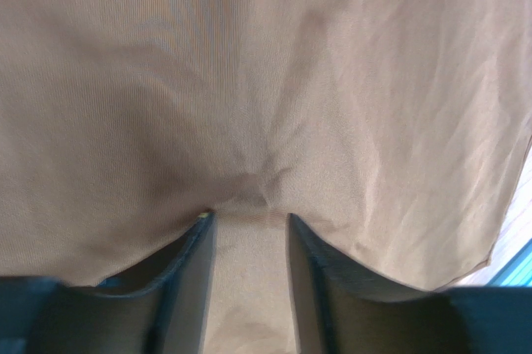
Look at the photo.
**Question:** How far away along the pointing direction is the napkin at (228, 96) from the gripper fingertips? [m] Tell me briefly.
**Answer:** About 0.036m.

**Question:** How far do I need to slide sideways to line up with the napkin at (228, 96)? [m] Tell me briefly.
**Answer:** 0.010m to the left, more or less.

